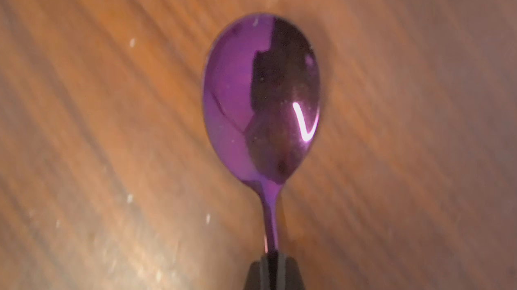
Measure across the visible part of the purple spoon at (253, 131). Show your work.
Physical size ≈ 3.8 cm
Opposite edges: (207, 131), (314, 133)
Size in the image = sqrt((314 - 207)^2 + (133 - 131)^2) = 107 px
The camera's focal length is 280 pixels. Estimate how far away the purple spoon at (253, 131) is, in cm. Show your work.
Depth = focal length * physical size / size in the image = 280 * 3.8 / 107 = 9.9 cm
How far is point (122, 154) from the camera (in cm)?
10.3
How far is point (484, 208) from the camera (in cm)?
10.0
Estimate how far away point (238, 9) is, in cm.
10.5
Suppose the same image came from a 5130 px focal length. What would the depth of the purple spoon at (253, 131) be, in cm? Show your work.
Depth = focal length * physical size / size in the image = 5130 * 3.8 / 107 = 182.2 cm
